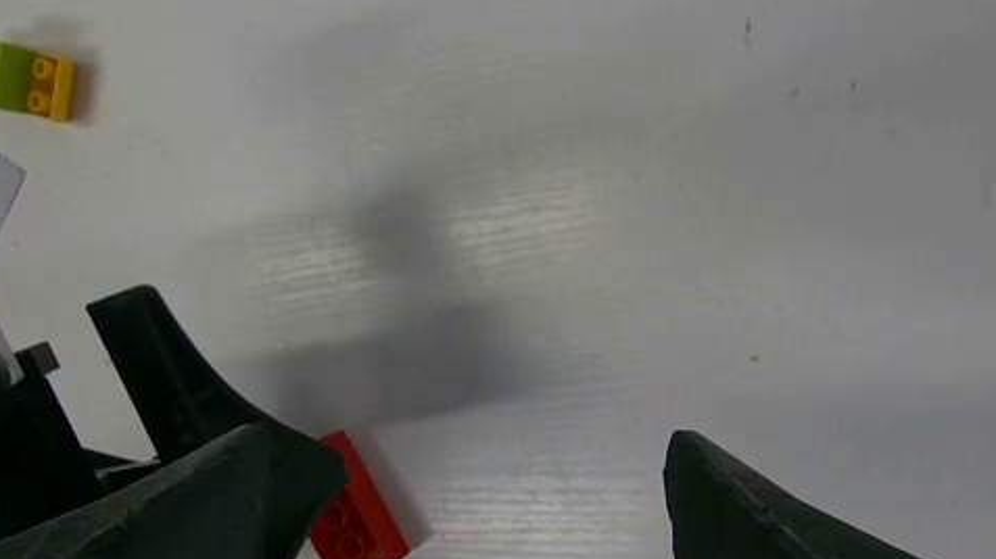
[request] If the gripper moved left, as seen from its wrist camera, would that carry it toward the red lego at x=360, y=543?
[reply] yes
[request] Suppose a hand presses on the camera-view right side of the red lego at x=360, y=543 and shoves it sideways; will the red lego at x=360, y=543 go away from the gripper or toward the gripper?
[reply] away from the gripper
